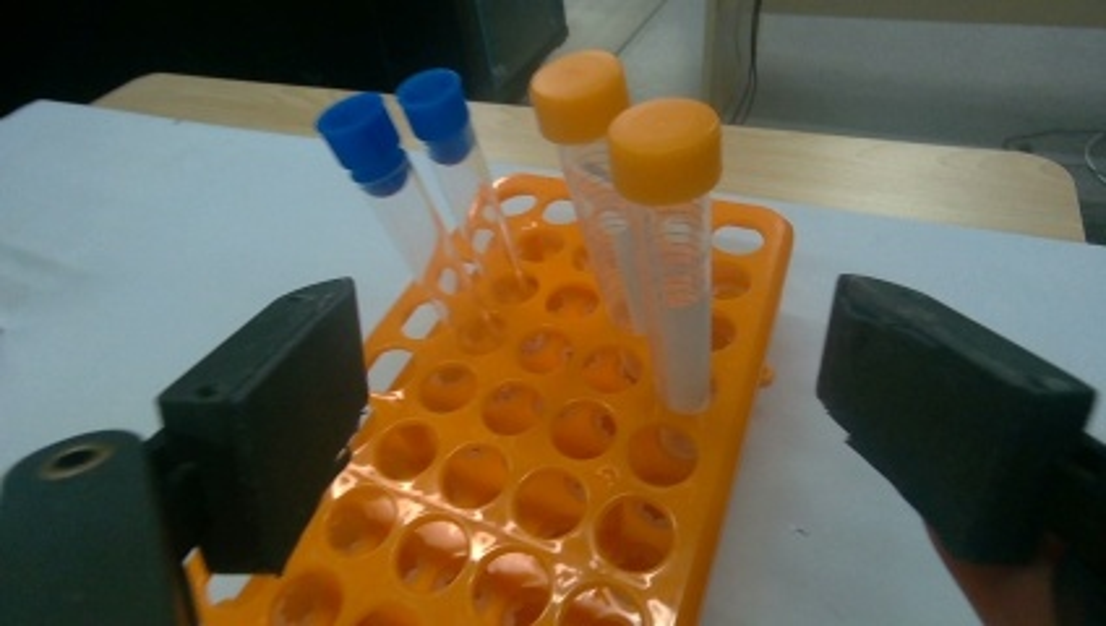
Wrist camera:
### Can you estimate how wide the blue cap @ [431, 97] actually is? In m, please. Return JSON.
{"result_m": 0.015}

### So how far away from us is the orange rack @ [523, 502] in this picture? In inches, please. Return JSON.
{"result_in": 5.8}

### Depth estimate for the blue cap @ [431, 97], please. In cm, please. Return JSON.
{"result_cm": 13.6}

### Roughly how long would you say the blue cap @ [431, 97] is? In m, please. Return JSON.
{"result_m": 0.023}

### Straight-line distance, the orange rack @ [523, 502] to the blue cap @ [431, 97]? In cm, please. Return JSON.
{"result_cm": 10.3}

